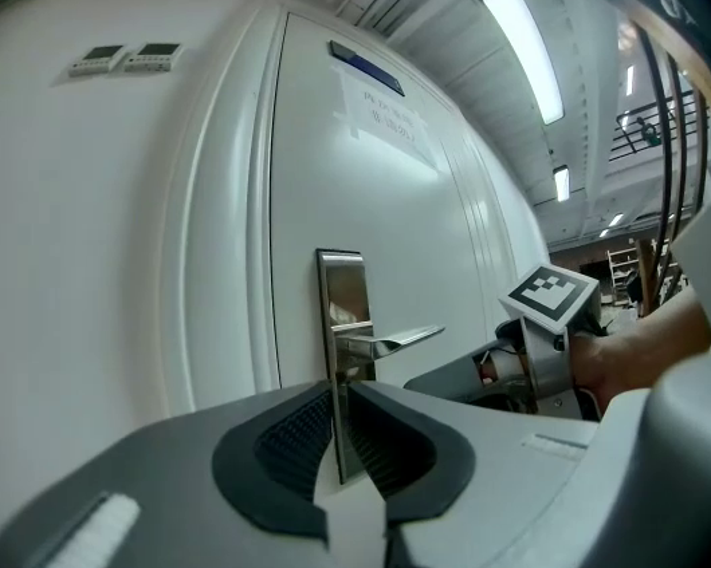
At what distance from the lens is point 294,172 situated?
0.252 metres

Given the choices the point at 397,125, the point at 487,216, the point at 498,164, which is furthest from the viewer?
the point at 498,164

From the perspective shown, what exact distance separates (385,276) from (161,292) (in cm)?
28.7

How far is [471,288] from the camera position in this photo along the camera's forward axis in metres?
0.503

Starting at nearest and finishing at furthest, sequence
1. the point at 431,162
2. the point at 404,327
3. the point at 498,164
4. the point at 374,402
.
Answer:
the point at 374,402 < the point at 404,327 < the point at 431,162 < the point at 498,164

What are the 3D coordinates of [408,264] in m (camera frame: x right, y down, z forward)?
(0.095, -0.035, 0.359)

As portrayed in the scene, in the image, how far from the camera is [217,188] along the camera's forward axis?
6.95 inches

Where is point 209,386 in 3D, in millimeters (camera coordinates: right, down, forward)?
(-132, 95, 147)

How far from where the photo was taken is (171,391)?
125mm

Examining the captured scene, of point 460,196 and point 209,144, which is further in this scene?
point 460,196

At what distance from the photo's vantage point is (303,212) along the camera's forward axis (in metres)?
0.252

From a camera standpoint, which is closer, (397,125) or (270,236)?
(270,236)

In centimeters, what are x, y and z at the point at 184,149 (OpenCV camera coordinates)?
(-18.5, -15.1, 15.4)

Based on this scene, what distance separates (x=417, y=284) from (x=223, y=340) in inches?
12.45

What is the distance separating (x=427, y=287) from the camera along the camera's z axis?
38.2 cm

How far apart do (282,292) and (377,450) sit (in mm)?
185

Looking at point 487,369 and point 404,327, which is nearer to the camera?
point 487,369

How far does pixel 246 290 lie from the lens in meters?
0.189

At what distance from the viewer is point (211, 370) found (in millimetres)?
151

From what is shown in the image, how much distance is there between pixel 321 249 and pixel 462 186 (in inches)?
23.55

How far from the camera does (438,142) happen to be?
0.577 metres

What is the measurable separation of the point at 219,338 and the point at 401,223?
340 millimetres

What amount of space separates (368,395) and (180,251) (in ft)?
0.640
